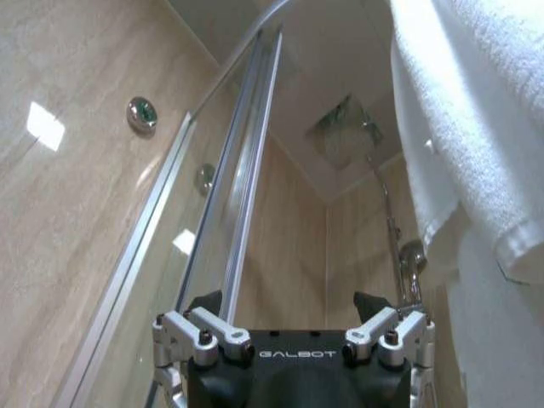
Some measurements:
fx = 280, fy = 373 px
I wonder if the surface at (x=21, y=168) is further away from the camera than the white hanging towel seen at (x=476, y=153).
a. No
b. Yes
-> b
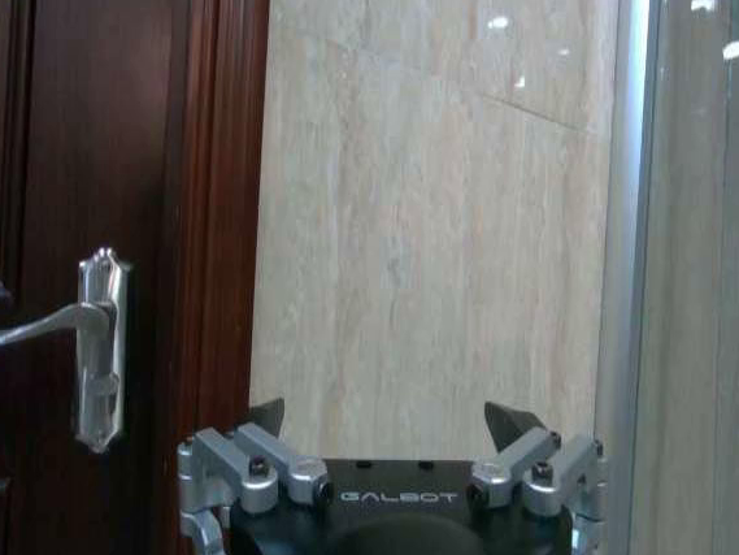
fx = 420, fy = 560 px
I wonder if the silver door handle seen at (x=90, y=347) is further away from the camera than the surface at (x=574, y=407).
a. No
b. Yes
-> a
